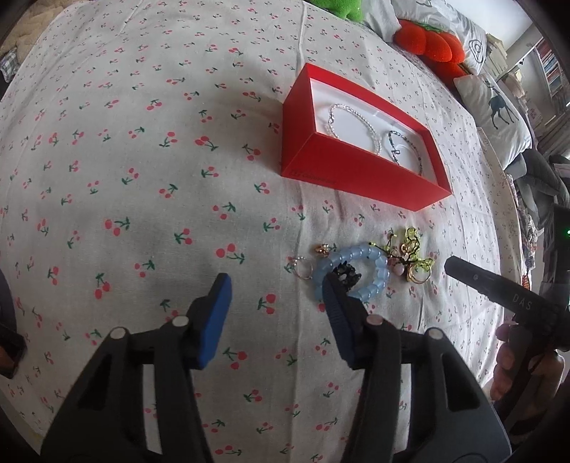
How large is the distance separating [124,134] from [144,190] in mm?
56

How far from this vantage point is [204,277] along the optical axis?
128 millimetres

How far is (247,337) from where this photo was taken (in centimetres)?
12.4

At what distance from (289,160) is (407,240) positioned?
0.148 metres

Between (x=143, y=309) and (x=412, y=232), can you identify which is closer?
(x=143, y=309)

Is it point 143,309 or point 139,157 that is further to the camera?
point 139,157

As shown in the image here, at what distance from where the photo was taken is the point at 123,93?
0.140 m

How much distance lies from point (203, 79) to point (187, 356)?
22.1 centimetres

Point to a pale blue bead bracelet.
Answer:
(382, 275)

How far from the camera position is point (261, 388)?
0.113 metres

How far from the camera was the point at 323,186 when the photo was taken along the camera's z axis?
0.183 meters

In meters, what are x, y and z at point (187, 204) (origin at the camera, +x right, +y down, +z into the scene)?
(-0.057, -0.013, 0.134)

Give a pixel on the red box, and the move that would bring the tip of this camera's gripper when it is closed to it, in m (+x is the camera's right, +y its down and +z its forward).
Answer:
(360, 171), offset (0.066, -0.076, 0.027)

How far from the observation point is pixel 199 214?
136 mm

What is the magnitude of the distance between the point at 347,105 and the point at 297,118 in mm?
63

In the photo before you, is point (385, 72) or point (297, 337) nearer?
point (297, 337)

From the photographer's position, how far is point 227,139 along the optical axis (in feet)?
0.519

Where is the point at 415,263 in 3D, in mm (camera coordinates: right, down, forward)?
(140, 39, 185)

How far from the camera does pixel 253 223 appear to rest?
0.148 m
